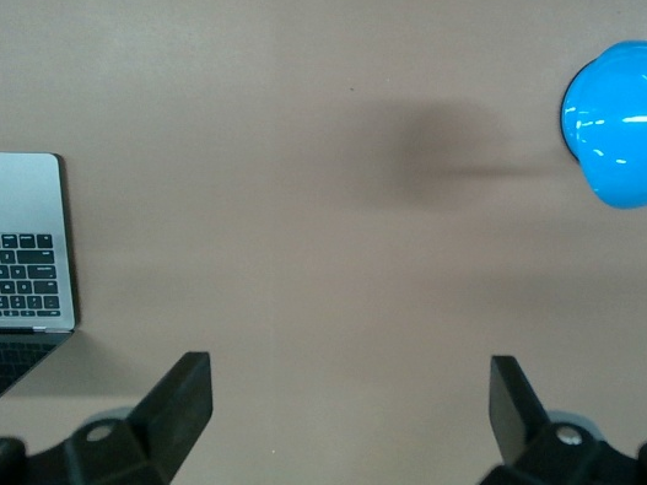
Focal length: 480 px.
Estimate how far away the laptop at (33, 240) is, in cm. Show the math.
Real size ≈ 23.1 cm
Edges: (33, 154), (33, 367)
Size in the image = 367 - 154 = 213 px
Depth = focal length × real size / size in the image = 480 × 23.1 / 213 = 52.1 cm
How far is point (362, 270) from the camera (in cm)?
56.8
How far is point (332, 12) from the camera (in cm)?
51.8
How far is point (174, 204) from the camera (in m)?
0.547
